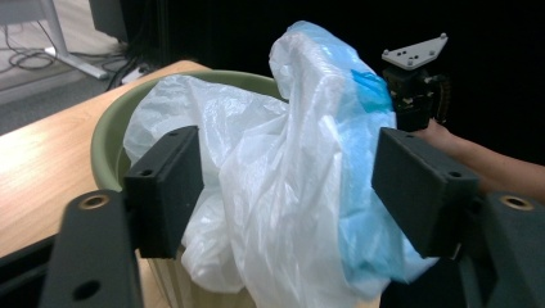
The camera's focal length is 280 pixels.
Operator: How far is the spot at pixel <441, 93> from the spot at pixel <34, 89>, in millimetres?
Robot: 1934
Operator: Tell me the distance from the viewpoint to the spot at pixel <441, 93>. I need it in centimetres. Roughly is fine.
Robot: 32
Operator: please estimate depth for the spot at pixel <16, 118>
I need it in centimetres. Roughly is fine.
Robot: 132
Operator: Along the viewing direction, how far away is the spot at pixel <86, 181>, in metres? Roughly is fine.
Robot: 0.40
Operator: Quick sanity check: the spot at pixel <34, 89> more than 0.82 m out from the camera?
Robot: Yes
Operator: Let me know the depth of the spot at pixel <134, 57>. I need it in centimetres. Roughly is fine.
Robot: 187
